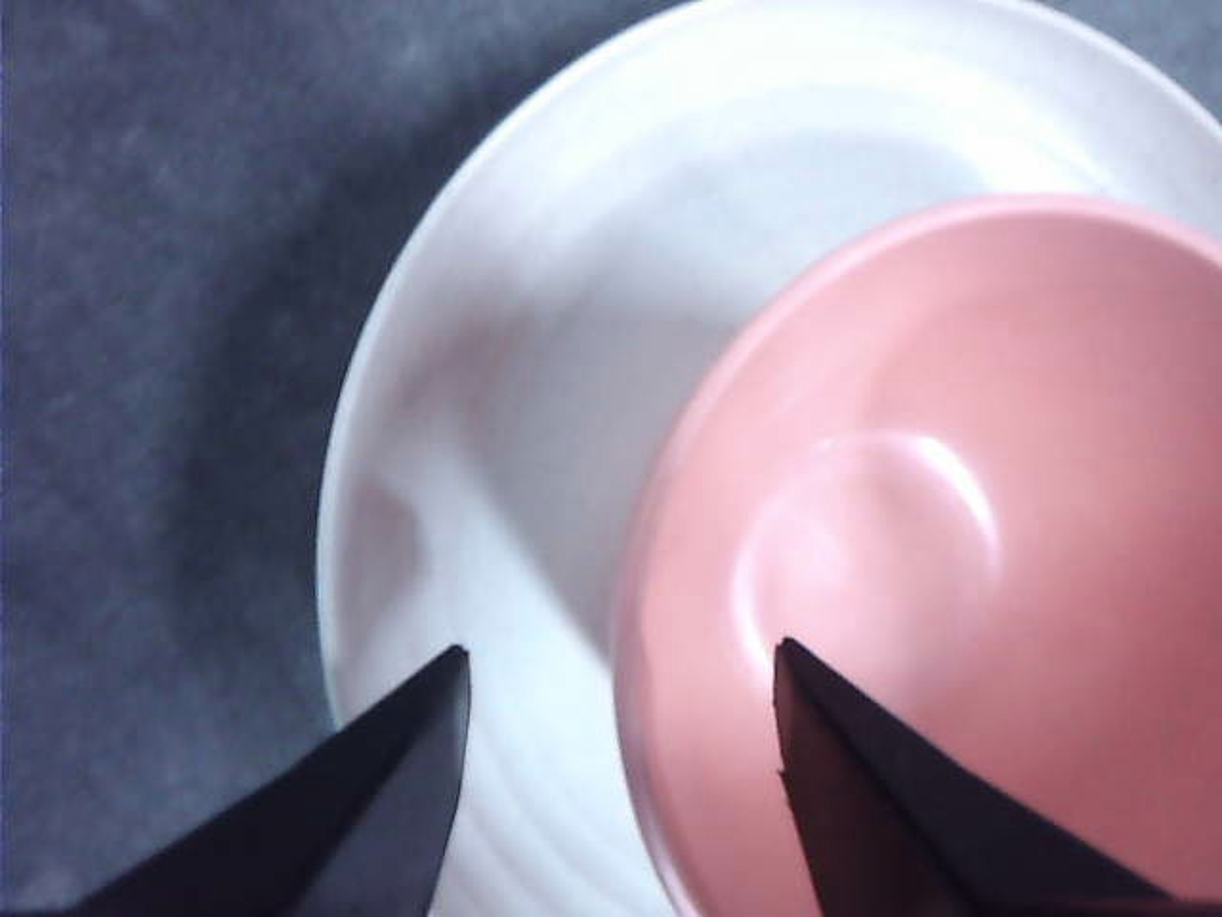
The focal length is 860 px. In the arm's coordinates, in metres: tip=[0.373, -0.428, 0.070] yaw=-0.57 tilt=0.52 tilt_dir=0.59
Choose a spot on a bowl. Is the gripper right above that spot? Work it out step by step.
Bowl: pixel (944, 476)
Going straight down, the gripper lands at: (632, 668)
Gap right in the image ≈ 0.069 m
Gap up in the image ≈ 0.031 m
Image right, in the arm's axes = (cos(yaw), sin(yaw)) = (cos(-0.57), sin(-0.57)) = (0.842, -0.540)
Image up, in the arm's axes = (-sin(yaw), cos(yaw)) = (0.540, 0.842)
Move = gap right × image right + gap up × image up = 0.069 × (0.842, -0.540) + 0.031 × (0.540, 0.842) = (0.075, -0.011) m
Goal = tip + move = (0.373, -0.428) + (0.075, -0.011) = (0.448, -0.439) m
Length of the move = √(0.075² + (-0.011)²) = 0.076 m
Lined up (within 0.02 m)? 0.076 ≥ 0.02, so no
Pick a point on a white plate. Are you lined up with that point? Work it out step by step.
White plate: pixel (732, 138)
Going straight down, the gripper lands at: (632, 668)
Gap right in the image ≈ 0.024 m
Gap up in the image ≈ 0.092 m
Image right, in the arm's axes = (cos(yaw), sin(yaw)) = (cos(-0.57), sin(-0.57)) = (0.842, -0.540)
Image up, in the arm's axes = (-sin(yaw), cos(yaw)) = (0.540, 0.842)
Move = gap right × image right + gap up × image up = 0.024 × (0.842, -0.540) + 0.092 × (0.540, 0.842) = (0.070, 0.065) m
Goal = tip + move = (0.373, -0.428) + (0.070, 0.065) = (0.443, -0.363) m
Length of the move = √(0.070² + 0.065²) = 0.096 m
Lined up (within 0.02 m)? 0.096 ≥ 0.02, so no
